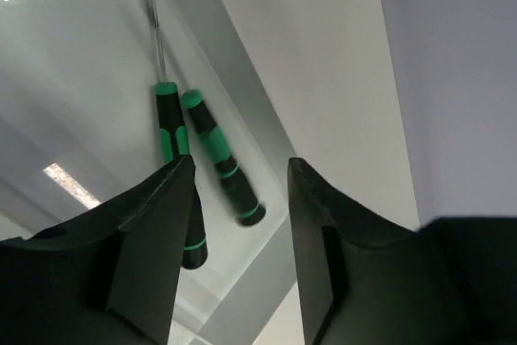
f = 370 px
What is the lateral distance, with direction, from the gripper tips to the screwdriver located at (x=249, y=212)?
Right: 0.003 m

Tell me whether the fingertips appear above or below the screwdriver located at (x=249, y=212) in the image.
Above

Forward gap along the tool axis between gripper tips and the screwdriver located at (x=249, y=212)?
0.014 m

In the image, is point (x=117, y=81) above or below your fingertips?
Above

